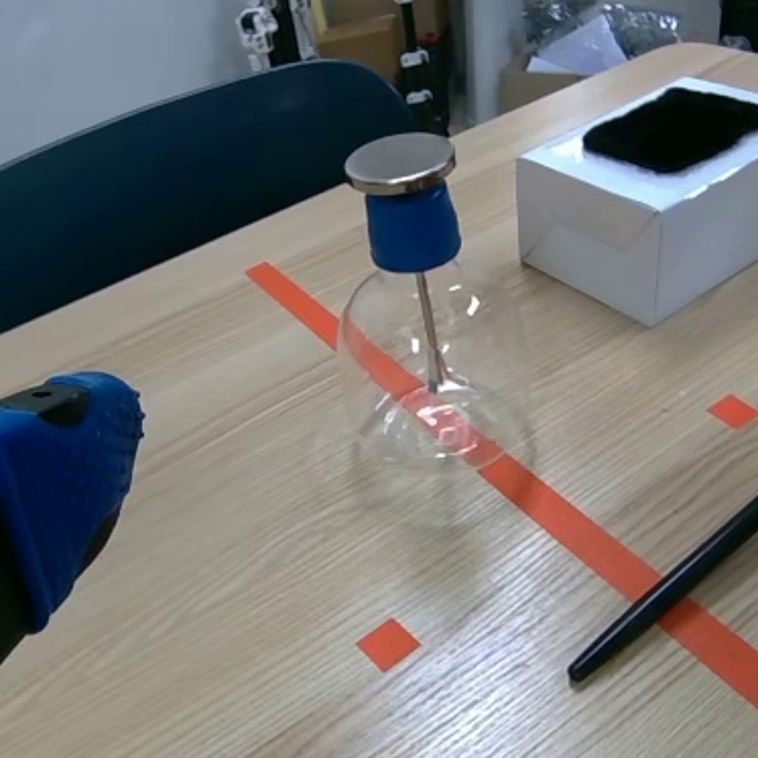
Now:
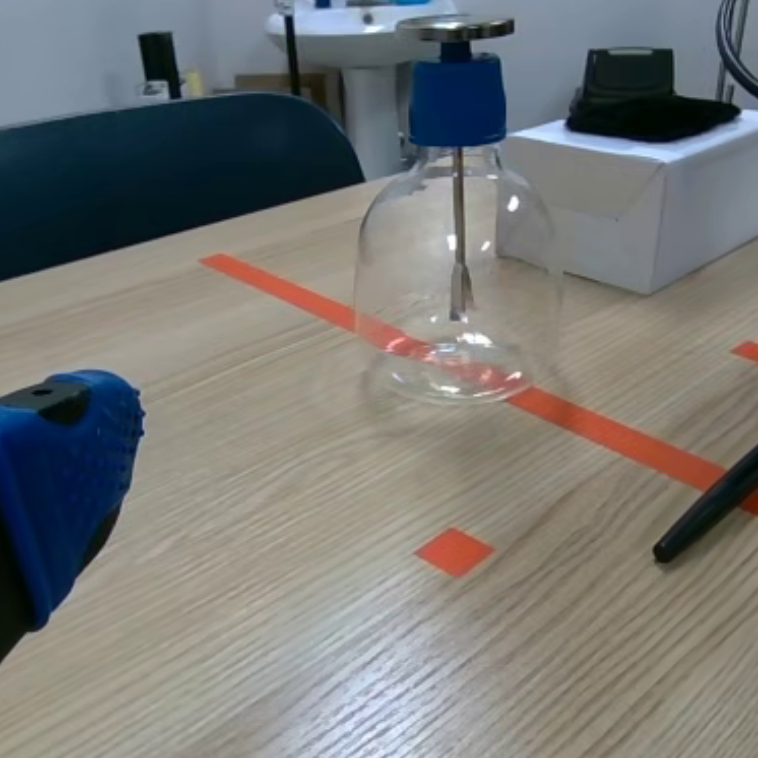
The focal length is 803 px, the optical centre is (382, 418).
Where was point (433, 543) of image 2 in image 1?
[374, 634]
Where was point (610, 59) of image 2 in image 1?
out of view
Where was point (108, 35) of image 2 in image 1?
out of view
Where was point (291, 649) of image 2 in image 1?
[245, 732]
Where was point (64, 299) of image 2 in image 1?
[125, 324]
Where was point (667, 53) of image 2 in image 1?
out of view
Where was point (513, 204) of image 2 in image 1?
[472, 308]
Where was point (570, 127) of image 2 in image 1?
[586, 145]
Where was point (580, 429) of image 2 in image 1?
[531, 509]
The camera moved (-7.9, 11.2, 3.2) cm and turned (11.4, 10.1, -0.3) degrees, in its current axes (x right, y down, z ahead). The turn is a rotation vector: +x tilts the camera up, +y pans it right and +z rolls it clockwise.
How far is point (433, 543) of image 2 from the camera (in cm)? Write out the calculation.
In image 1: (374, 634)
Lens distortion: small
Without the rotation = (374, 634) rotated by (-11.4, -10.1, 0.3) degrees = (222, 824)
Parallax in y = 824 - 543 = 281 px
Pixels from centre = 824 - 418 = 406 px
Depth = (focal length * move down - pixels from centre * move ahead) / parallax = (803 * 11.2 - 406 * 3.2) / 281 = (8993.6 - 1299.2) / 281 = 7694.4 / 281 = 27.4 cm
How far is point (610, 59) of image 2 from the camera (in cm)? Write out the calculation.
In image 1: out of view, so can't triangulate
Estimated depth: about 225.3 cm
